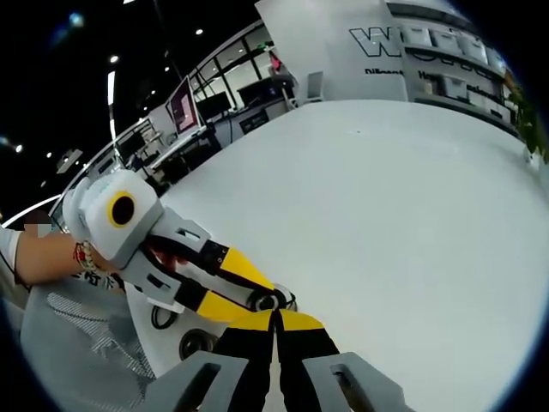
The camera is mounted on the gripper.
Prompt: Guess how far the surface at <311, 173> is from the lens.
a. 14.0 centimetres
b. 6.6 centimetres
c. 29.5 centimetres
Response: c

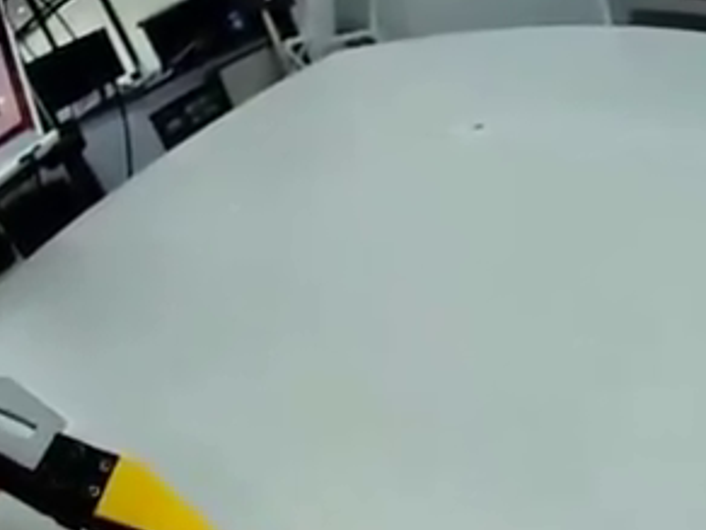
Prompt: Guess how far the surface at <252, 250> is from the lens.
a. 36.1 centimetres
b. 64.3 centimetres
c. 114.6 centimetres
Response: a

